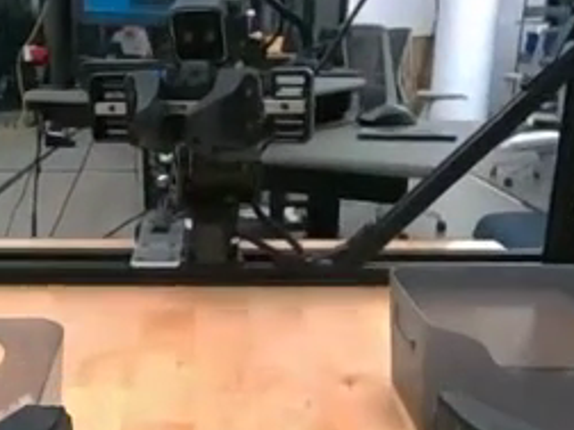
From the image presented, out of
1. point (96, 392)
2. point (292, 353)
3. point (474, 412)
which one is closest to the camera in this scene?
point (474, 412)

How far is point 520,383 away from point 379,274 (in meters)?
0.348

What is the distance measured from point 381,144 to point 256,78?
0.747m

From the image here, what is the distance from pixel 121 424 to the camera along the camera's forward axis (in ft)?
1.591

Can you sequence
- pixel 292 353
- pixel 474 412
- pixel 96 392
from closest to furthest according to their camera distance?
pixel 474 412, pixel 96 392, pixel 292 353

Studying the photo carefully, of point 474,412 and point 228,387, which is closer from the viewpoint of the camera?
point 474,412

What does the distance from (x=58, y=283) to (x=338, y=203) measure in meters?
0.579

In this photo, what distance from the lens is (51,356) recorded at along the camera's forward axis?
0.430 m

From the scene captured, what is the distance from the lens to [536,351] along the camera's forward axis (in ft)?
1.939

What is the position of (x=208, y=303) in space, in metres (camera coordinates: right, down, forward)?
(-0.079, 0.088, 0.720)

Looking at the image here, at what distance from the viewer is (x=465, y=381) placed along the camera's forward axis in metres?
0.455

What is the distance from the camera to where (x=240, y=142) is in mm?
580

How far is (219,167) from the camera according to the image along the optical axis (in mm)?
740

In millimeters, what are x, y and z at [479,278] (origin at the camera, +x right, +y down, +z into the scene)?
(140, 49, 571)

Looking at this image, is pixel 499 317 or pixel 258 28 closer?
pixel 499 317

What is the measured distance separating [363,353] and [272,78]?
0.237 meters

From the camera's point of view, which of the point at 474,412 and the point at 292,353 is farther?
the point at 292,353

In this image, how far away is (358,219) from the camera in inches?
48.48

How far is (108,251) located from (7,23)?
4.749m

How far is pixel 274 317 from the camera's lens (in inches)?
27.28

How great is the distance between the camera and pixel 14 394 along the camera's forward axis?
1.438ft

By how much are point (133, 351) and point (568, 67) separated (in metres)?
0.489

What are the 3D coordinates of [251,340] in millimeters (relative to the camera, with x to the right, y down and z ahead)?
(-32, 110, 641)
